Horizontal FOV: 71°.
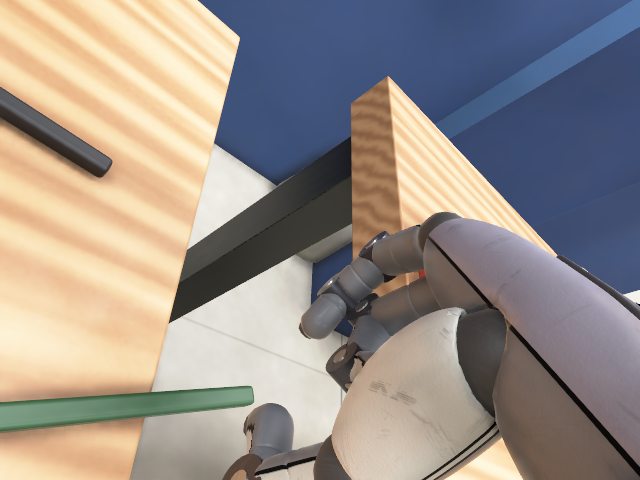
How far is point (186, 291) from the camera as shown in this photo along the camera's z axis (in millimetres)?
650

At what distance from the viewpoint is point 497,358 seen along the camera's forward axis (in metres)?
0.07

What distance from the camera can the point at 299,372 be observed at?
1.28 m

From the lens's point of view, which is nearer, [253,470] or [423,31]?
[253,470]

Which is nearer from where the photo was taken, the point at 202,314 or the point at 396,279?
the point at 396,279

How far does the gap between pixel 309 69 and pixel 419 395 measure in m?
1.20

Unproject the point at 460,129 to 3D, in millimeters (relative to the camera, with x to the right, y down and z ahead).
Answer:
(654, -514, 2104)

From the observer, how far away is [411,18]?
1067 millimetres

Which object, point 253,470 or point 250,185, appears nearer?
point 253,470

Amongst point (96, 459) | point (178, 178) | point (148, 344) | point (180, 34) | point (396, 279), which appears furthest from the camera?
point (396, 279)

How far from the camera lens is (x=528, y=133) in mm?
1121

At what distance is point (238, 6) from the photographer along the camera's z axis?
105.7 centimetres

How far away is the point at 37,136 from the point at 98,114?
34mm

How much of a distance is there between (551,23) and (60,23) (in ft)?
3.81

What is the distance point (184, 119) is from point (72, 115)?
60 mm

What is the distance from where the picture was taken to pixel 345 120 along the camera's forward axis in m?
1.31

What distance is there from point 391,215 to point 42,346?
10.00 inches

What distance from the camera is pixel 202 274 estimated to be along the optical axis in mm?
611

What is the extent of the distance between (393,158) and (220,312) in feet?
2.89

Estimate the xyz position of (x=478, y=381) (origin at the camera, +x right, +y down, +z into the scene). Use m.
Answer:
(0.026, 0.023, 0.075)

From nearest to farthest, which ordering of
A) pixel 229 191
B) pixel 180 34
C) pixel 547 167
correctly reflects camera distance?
pixel 180 34, pixel 547 167, pixel 229 191

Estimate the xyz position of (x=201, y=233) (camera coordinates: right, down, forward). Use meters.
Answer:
(-0.320, -0.018, 1.220)

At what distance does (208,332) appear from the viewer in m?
1.11
